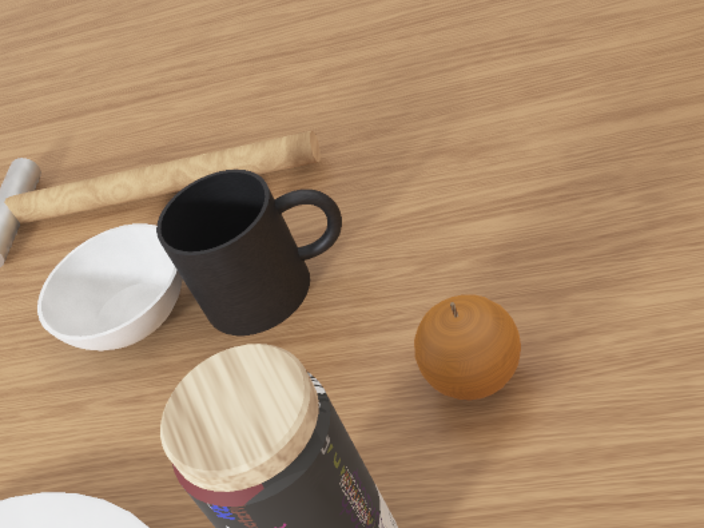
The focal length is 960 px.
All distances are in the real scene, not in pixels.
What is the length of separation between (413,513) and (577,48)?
41.0 cm

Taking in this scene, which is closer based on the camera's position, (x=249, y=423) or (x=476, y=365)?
(x=249, y=423)

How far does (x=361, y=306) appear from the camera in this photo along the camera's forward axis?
0.633m

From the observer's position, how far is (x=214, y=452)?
39.4cm

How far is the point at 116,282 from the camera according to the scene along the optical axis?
713 mm

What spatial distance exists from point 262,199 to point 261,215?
50 millimetres

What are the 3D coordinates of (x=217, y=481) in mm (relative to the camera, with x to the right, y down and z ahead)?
(-55, 89, 390)

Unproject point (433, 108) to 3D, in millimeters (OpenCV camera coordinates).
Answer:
(64, -121, 757)

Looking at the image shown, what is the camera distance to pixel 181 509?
563mm

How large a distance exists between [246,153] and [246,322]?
16.9 centimetres

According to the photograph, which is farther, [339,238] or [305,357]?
[339,238]

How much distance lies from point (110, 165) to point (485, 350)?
452mm

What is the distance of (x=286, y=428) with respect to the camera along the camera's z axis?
0.392 m

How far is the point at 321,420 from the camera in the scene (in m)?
0.411

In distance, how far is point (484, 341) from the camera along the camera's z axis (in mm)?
518

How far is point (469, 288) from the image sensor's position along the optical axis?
0.615 m

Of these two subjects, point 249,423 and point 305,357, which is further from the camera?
point 305,357
